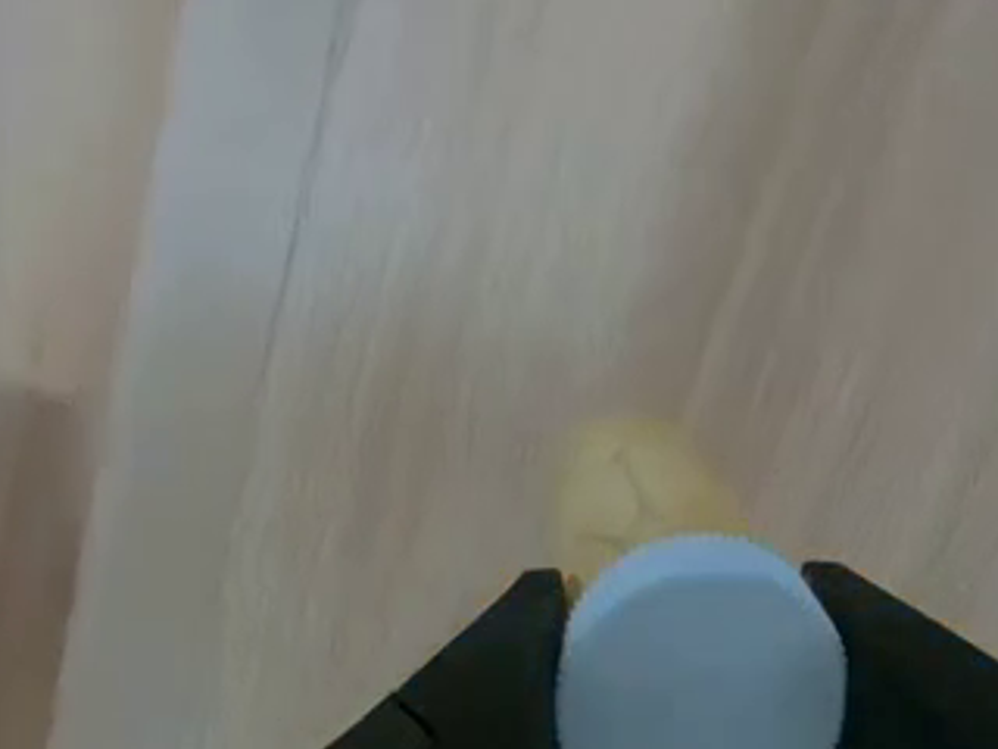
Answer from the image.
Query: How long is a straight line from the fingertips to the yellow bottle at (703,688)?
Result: 22 millimeters
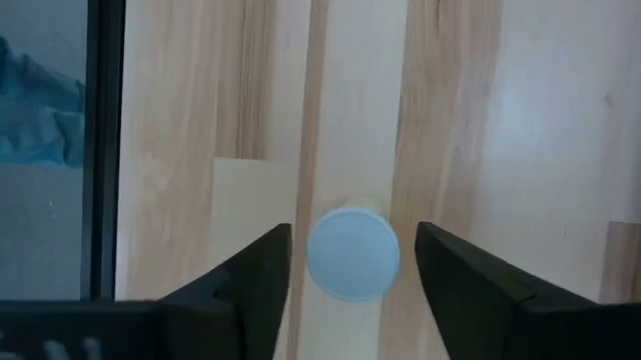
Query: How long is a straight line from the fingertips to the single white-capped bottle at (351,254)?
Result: 22 millimeters
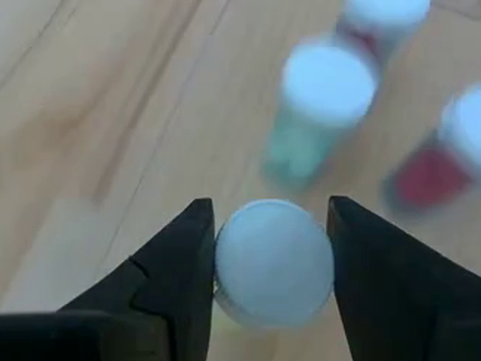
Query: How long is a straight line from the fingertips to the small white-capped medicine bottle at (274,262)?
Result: 16 millimeters
